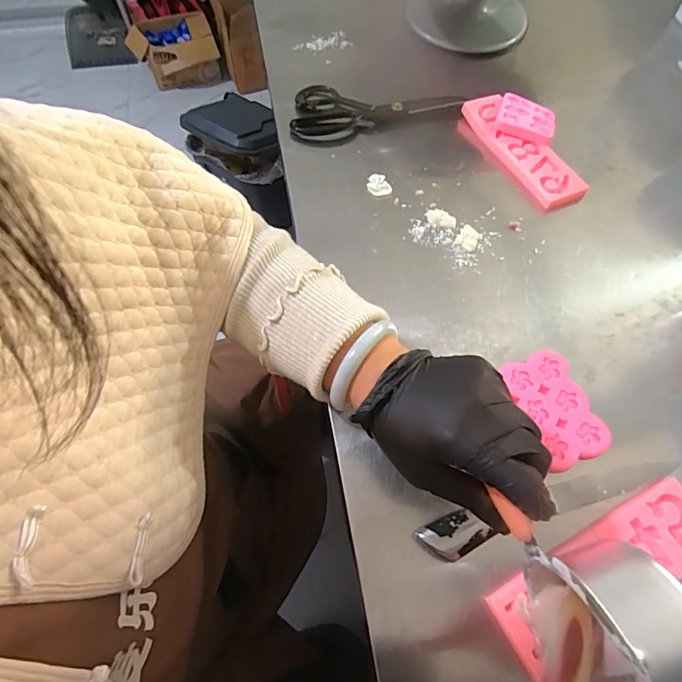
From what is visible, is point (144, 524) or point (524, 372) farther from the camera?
point (524, 372)

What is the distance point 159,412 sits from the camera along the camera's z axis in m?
0.326

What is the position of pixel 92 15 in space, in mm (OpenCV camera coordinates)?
(-991, -1297, 1708)

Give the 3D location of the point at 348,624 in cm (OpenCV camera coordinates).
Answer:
(1.5, 56.2, 84.7)

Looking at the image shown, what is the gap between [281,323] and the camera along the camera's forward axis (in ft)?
1.071

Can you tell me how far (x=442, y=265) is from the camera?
42.8 cm

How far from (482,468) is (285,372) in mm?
166

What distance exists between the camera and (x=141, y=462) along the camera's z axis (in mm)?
296

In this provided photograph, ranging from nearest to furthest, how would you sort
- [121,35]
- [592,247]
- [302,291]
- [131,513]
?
1. [131,513]
2. [302,291]
3. [592,247]
4. [121,35]

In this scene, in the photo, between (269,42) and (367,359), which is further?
(269,42)

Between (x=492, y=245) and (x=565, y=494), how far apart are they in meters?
0.243

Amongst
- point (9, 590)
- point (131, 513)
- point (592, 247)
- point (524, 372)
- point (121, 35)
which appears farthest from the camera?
point (121, 35)

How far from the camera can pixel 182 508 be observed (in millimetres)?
310

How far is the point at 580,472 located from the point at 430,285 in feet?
0.675

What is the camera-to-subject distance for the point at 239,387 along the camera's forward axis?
2.000ft

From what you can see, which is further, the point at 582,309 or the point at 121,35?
the point at 121,35

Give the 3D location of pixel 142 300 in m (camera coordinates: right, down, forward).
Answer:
(-0.144, -0.029, 0.311)

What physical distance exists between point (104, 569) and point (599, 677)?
30.1 cm

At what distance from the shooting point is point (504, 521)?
26.0 cm

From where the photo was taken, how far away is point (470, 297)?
417 millimetres

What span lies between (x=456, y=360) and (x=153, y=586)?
264 millimetres

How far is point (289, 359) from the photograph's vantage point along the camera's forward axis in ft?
1.071

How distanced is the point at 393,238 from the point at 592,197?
0.230m
